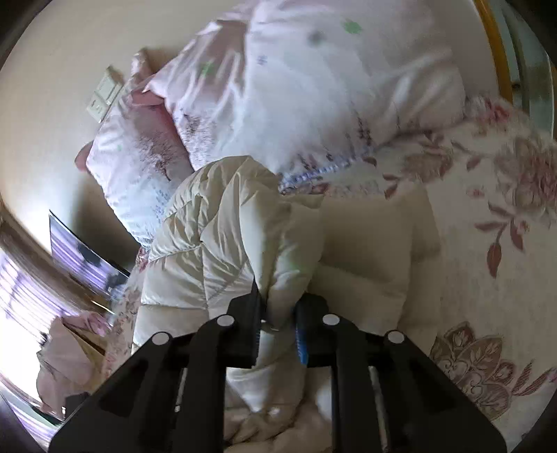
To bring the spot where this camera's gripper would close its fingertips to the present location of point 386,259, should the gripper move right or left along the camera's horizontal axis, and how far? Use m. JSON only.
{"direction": "right", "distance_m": 0.064}

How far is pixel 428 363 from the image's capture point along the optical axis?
0.048m

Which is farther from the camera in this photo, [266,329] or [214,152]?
[214,152]

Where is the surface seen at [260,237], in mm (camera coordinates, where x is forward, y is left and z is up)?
(101, 8, -4)

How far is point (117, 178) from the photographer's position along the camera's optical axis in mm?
442

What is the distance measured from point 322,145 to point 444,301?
0.242 m

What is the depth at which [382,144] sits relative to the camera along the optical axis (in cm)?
26.5

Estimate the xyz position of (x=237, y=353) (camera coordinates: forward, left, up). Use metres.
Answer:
(0.064, 0.013, -0.043)

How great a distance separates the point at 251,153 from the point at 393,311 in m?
0.285

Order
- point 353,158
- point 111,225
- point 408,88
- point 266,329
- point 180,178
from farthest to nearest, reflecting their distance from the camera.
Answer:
point 111,225, point 180,178, point 353,158, point 408,88, point 266,329

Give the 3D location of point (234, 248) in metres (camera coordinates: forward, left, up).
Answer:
(0.126, 0.025, -0.012)

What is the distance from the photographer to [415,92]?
196 millimetres

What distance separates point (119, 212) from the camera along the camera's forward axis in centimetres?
52.5

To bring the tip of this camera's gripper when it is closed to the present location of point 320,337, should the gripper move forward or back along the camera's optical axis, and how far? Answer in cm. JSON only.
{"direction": "back", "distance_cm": 5.7}

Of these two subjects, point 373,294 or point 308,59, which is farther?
point 308,59

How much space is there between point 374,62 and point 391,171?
0.494ft

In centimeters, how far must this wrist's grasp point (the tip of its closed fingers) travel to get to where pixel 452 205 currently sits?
20.8

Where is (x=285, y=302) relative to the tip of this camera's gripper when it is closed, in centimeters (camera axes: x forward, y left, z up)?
(-3.4, -0.3, 0.2)

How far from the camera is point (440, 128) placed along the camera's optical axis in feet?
0.770

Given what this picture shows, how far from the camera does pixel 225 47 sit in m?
0.238

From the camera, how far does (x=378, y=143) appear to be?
26.5cm

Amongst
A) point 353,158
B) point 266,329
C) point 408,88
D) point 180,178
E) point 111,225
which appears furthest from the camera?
point 111,225

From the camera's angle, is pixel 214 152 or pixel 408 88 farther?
pixel 214 152

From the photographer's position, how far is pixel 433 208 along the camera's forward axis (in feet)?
0.624

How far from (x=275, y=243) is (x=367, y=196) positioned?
20.3cm

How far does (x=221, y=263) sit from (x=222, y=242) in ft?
0.045

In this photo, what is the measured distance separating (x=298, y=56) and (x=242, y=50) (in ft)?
0.341
